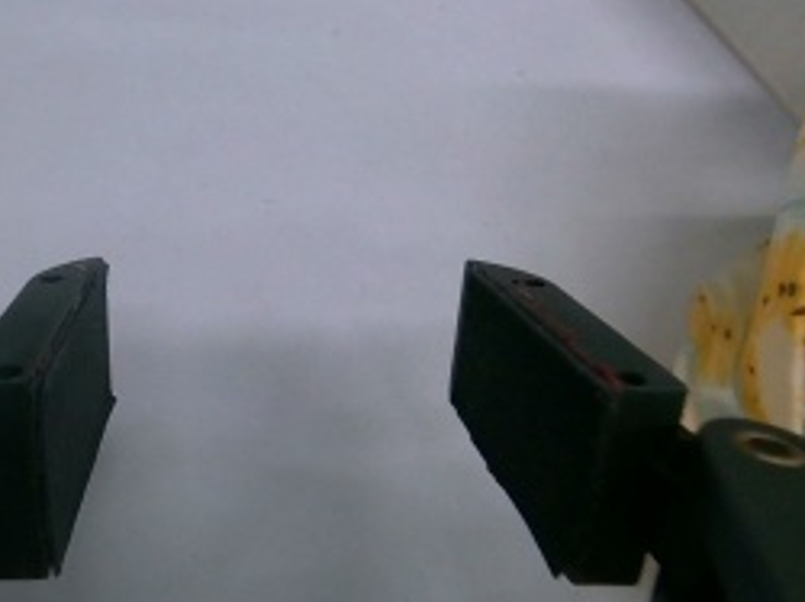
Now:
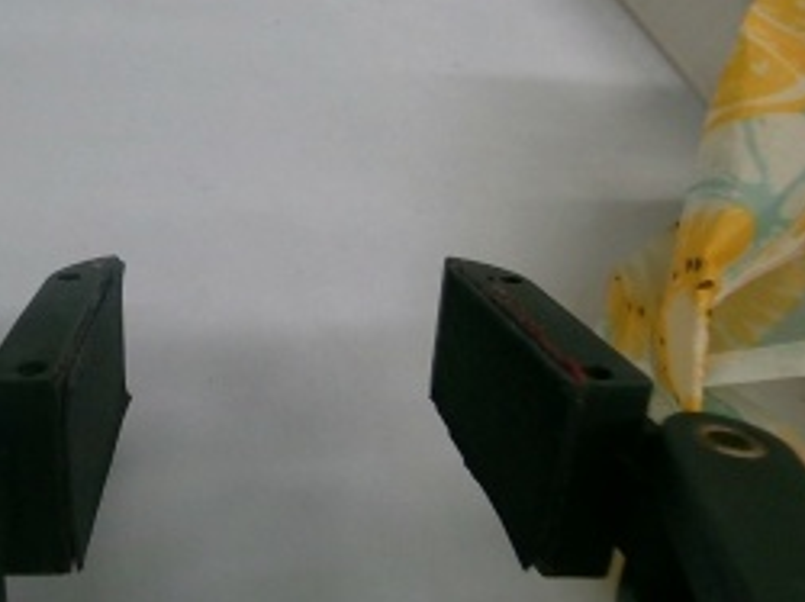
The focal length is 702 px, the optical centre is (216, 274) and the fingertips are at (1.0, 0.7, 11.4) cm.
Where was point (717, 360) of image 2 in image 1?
out of view
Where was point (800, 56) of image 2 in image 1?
out of view
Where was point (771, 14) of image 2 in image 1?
out of view
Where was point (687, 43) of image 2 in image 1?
[771, 52]
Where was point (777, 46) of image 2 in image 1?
out of view
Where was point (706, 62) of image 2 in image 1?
[794, 73]
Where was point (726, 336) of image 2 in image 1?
out of view
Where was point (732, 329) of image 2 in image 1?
out of view
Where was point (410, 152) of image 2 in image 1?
[471, 164]
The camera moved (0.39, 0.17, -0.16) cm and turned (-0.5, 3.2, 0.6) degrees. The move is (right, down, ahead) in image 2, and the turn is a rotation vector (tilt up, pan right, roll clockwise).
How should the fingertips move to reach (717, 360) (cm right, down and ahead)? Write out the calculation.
Same point in image 1: out of view, so can't triangulate
Depth by eye ≈ 11.8 cm
Right of the camera = (x − centre x) × depth ÷ focal length = (717 − 216) × 11.8 ÷ 702 = 8.4 cm
Down from the camera = (y − centre y) × depth ÷ focal length = (360 − 274) × 11.8 ÷ 702 = 1.4 cm
Offset = (right, down, depth) − fingertips = (8.4, 1.4, 11.8) − (1.0, 0.7, 11.4) = (7.4, 0.7, 0.4) cm
If I closed now, would that point be between the fingertips? no
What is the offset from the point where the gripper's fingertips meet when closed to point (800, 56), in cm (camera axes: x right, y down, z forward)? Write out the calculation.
Same point in image 1: out of view, so can't triangulate
Depth by eye ≈ 11.9 cm
Right of the camera = (x − centre x) × depth ÷ focal length = (800 − 216) × 11.9 ÷ 702 = 9.9 cm
Down from the camera = (y − centre y) × depth ÷ focal length = (56 − 274) × 11.9 ÷ 702 = -3.7 cm
Offset = (right, down, depth) − fingertips = (9.9, -3.7, 11.9) − (1.0, 0.7, 11.4) = (8.9, -4.4, 0.5) cm
If I closed now, would that point be between the fingertips? no
